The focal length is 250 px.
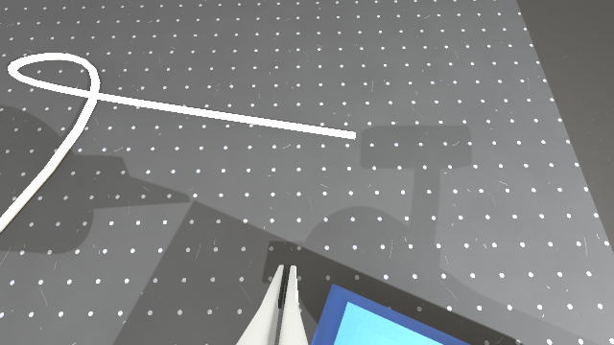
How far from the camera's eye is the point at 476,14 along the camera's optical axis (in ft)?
0.89

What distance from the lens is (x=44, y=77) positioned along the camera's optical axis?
0.818 ft

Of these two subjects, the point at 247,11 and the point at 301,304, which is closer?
the point at 301,304

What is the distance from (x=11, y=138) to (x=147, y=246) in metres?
0.17

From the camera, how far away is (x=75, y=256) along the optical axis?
0.20 meters

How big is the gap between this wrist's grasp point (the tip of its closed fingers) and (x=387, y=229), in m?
0.10

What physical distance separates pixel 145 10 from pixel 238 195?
0.799 feet

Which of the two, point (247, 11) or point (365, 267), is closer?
point (365, 267)

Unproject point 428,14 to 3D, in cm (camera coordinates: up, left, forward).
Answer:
(17.1, -13.2, 27.1)

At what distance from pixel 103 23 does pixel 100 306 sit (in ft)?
0.93

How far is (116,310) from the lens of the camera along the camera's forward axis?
7.20 inches

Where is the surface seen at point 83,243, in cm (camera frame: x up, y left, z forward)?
(-5.7, 17.7, 19.8)

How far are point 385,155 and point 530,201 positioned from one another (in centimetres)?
12.2

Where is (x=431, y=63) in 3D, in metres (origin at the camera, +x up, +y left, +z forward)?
(0.109, -0.125, 0.250)

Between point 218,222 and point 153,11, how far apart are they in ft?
0.83

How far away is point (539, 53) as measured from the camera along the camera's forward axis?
44.23 inches

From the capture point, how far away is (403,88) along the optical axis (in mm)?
241

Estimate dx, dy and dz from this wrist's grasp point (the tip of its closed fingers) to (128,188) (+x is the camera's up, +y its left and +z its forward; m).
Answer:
(0.037, 0.142, 0.081)

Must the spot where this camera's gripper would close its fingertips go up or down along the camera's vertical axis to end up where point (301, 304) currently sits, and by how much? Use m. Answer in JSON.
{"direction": "down", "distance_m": 0.046}

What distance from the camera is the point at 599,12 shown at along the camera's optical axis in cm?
119.6

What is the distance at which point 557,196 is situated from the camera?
20.6cm

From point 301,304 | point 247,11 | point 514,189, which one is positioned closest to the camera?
point 301,304

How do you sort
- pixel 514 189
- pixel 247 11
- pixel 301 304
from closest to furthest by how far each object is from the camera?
pixel 301 304 < pixel 514 189 < pixel 247 11

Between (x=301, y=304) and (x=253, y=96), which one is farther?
(x=253, y=96)

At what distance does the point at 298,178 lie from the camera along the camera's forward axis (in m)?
0.21

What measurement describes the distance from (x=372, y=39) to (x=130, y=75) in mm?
248

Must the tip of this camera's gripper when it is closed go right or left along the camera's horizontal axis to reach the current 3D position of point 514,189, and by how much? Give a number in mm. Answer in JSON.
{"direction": "right", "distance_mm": 184}
